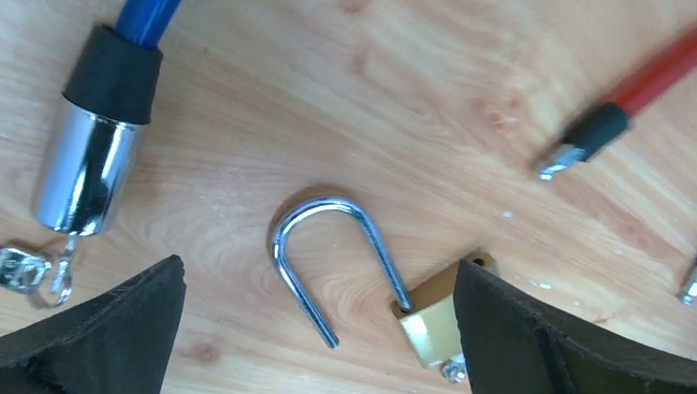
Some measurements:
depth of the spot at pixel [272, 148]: 17.4 centimeters
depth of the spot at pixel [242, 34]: 15.3 centimeters
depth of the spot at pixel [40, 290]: 16.1 centimeters
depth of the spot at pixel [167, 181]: 16.4 centimeters
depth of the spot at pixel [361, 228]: 20.6 centimeters
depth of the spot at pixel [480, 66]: 19.4 centimeters
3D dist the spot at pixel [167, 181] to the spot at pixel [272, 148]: 4.0 centimeters
